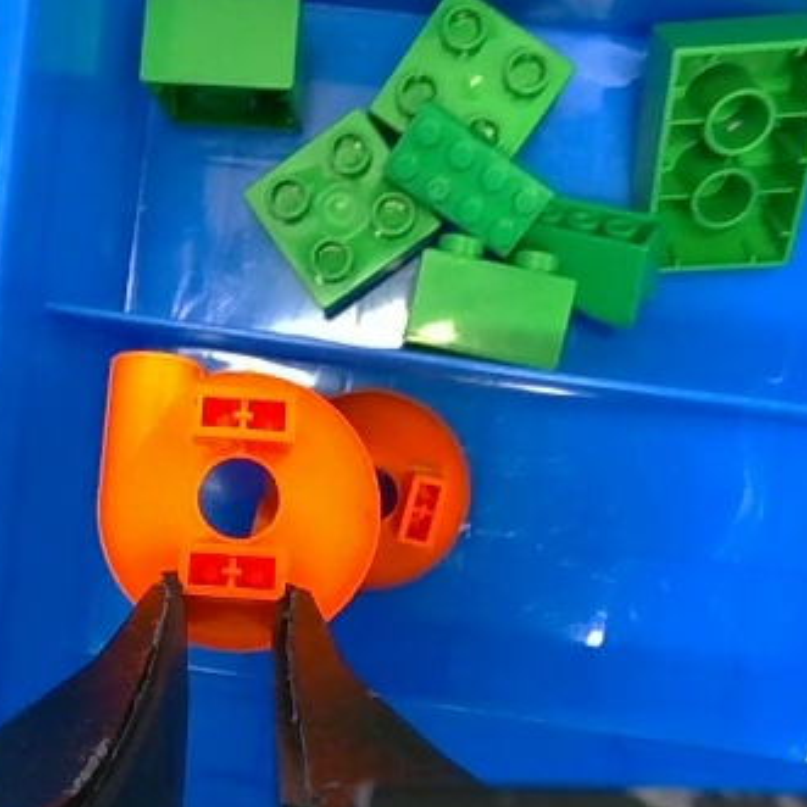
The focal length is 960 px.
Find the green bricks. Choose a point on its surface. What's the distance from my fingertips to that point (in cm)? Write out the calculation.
Where the fingertips would meet: pixel (234, 605), depth ≈ 14.9 cm
Green bricks: pixel (476, 79), depth ≈ 19.9 cm
Forward = object depth − fingertip depth = 19.9 − 14.9 = 5.0 cm
Right of the fingertips ≈ 4.9 cm
Down from the fingertips ≈ -10.4 cm
Distance = √(forward² + right² + down²) = √(5.0² + 4.9² + (-10.4)²) = 12.5 cm
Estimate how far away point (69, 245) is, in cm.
18.4
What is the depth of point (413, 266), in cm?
22.0
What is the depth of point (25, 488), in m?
0.178
